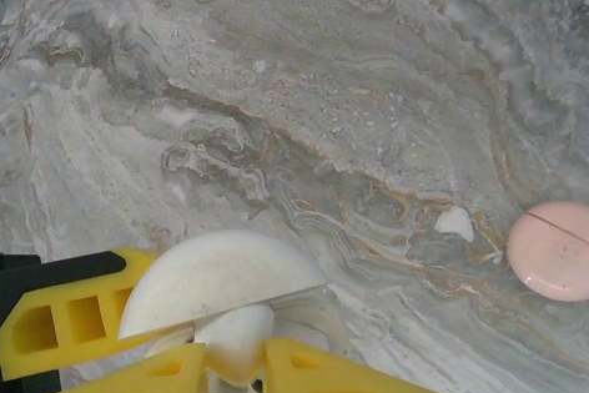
Question: If you counted objects on each side of the photo's vertical midline, which side's count, right or left, would leave out the round pink puck?
Answer: Left

Question: If the round pink puck were shoved straight away from the case lid, which way would it slide in the camera's view, left or right?
Answer: Right

Question: With view-space z negative in front of the camera, would the case lid or the round pink puck have a z of smaller magnitude? Answer the case lid or the round pink puck.
Answer: The case lid

Question: If the gripper traveled in a straight line from the camera to each object, which trip would be longer, the round pink puck or the case lid?
Answer: The round pink puck

